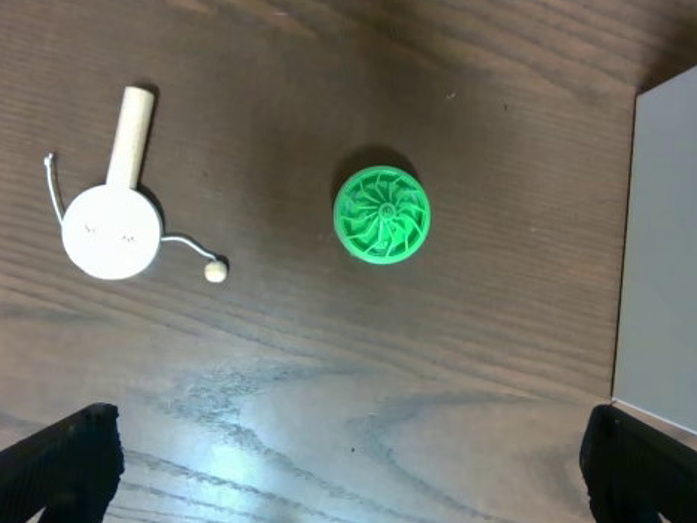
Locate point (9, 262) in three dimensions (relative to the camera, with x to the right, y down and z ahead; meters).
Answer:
(-0.184, 0.001, 0.259)

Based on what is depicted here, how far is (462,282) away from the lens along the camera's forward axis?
0.28 metres

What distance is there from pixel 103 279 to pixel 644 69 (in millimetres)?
345

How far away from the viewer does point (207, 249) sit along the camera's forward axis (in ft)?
0.89

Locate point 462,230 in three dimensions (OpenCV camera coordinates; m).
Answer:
(0.067, -0.018, 0.285)

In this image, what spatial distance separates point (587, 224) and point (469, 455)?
155mm

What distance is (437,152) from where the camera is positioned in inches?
11.18

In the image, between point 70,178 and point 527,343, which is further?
point 527,343

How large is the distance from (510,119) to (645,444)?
0.24 meters

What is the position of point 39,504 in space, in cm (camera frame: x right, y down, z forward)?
(-4.6, 3.6, 7.1)

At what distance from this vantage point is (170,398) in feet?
0.88

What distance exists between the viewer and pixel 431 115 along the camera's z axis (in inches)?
11.19

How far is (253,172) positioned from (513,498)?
0.798 feet

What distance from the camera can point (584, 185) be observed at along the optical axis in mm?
293

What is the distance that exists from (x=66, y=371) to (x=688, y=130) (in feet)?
1.17

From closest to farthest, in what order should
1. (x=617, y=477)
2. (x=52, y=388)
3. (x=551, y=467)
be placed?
(x=617, y=477) < (x=52, y=388) < (x=551, y=467)

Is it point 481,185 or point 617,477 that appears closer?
point 617,477

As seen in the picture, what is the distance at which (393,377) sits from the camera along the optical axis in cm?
27.9

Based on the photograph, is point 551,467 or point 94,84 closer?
point 94,84

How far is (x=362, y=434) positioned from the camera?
277 mm

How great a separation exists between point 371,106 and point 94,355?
209mm

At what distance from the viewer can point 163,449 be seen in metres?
0.27

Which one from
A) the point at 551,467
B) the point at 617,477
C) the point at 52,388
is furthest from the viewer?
the point at 551,467
